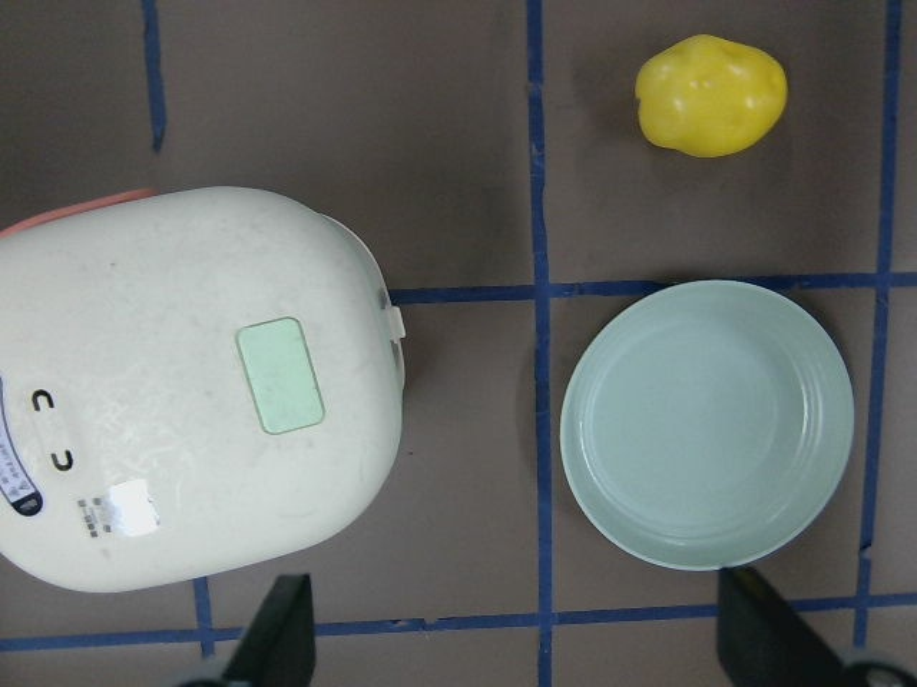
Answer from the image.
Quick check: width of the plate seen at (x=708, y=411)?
Around 0.202 meters across.
